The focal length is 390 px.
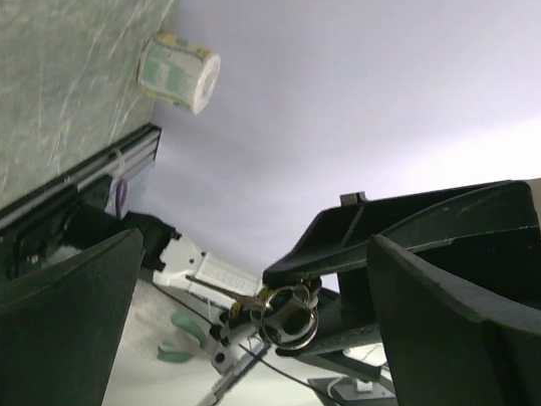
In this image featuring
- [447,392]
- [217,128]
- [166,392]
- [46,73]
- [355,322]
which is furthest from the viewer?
[166,392]

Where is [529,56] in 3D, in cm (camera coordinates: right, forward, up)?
(41.2, 61.5, 23.2)

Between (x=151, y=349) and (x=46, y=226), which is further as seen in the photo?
(x=151, y=349)

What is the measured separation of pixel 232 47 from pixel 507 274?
60.6 cm

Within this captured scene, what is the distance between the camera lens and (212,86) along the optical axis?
0.644 metres

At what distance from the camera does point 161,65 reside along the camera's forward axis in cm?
56.3

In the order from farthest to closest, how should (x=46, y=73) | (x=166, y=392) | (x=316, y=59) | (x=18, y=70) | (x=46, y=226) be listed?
(x=166, y=392) → (x=316, y=59) → (x=46, y=226) → (x=46, y=73) → (x=18, y=70)

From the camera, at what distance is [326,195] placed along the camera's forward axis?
0.782 m

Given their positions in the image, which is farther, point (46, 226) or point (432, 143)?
point (432, 143)

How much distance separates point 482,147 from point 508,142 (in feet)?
0.140

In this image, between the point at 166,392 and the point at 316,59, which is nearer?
the point at 316,59

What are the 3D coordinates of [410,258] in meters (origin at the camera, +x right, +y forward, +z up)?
(0.040, 0.113, -0.016)

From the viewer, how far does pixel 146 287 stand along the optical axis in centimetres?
90.0

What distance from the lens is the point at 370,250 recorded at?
14.1cm

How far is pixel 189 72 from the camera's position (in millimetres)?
561

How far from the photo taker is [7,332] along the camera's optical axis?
7.3cm

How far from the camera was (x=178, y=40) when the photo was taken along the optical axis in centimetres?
57.8

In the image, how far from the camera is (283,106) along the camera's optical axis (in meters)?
0.712

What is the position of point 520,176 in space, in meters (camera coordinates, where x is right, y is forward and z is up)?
(0.454, 0.710, 0.049)

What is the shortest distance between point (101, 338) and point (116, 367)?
1.264 metres

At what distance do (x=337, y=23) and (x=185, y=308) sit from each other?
67.6 centimetres

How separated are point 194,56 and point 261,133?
8.56 inches

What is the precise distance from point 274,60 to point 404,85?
228mm
